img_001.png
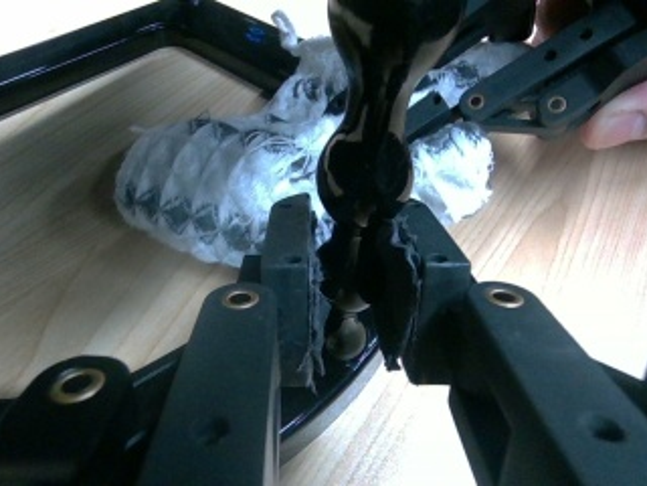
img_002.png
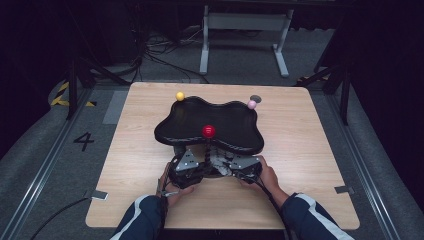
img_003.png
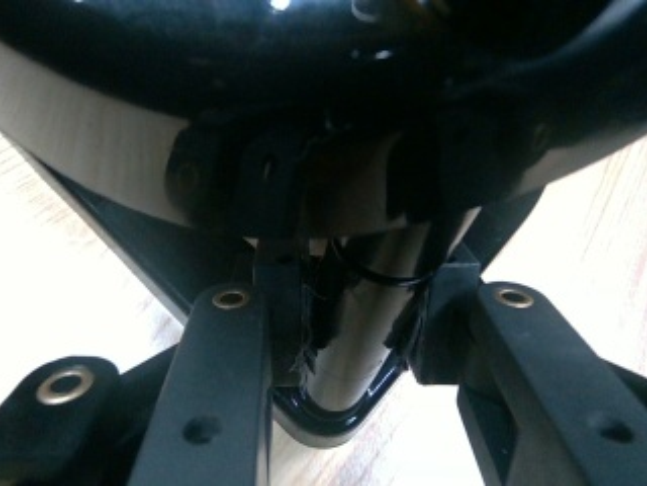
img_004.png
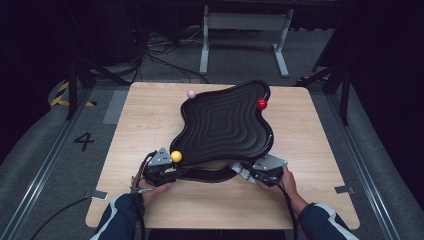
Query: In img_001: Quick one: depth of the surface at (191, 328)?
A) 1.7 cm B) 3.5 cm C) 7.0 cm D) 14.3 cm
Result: D
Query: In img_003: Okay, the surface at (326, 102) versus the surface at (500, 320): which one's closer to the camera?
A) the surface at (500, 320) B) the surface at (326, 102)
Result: B
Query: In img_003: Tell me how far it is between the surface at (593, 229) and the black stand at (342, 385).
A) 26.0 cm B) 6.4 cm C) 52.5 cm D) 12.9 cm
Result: D
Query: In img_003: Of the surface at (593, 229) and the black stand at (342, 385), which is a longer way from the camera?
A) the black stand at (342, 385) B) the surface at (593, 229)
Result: B
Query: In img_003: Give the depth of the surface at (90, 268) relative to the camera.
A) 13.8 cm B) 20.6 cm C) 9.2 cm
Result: A
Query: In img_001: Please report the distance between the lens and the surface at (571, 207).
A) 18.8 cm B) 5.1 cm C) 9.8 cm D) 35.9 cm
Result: A
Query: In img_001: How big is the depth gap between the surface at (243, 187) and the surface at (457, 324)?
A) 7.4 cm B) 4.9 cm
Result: B
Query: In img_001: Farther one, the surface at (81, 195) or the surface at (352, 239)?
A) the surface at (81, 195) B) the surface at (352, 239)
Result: A
